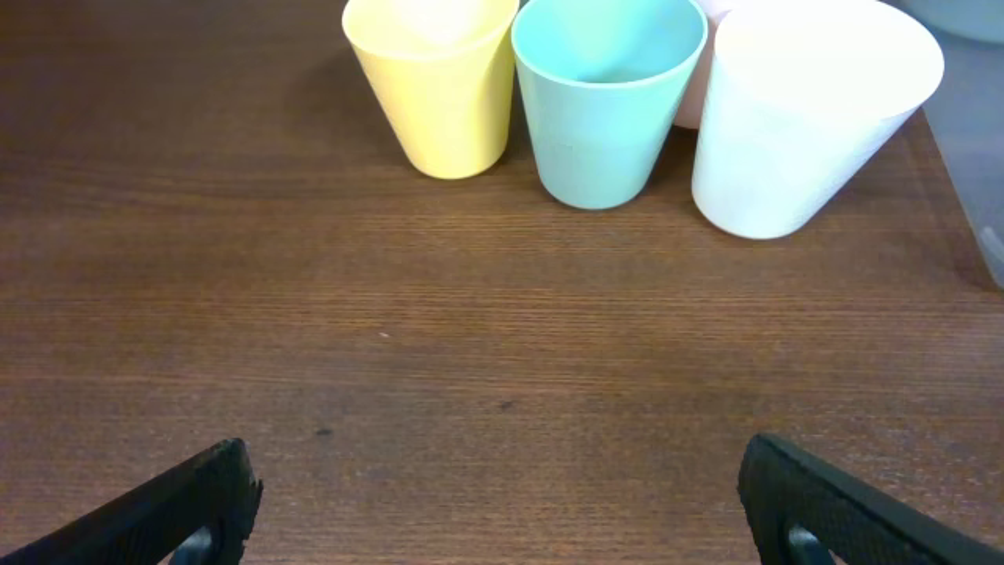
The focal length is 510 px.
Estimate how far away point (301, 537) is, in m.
0.192
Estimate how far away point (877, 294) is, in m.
0.225
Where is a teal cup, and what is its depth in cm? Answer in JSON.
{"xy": [607, 52], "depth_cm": 24.6}
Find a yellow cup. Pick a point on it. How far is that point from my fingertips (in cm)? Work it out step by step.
Where the fingertips would meet: pixel (500, 464), depth ~ 9.5 cm
Yellow cup: pixel (451, 107), depth ~ 23.0 cm
Ahead = object depth - fingertip depth = 23.0 - 9.5 = 13.5 cm
Right of the fingertips ~ -2.3 cm
Down from the fingertips ~ -11.3 cm
Distance = sqrt(ahead**2 + right**2 + down**2) = sqrt(13.5**2 + (-2.3)**2 + (-11.3)**2) = 17.8 cm
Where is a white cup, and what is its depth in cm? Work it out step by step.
Position in the image: (827, 65)
Edge pixels: (720, 27), (860, 167)
Size in the image = sqrt((860 - 720)**2 + (167 - 27)**2) = 198 px
Physical size ~ 7.5 cm
Depth = focal length * physical size / size in the image = 510 * 7.5 / 198 = 19.3 cm
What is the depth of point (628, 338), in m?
0.224
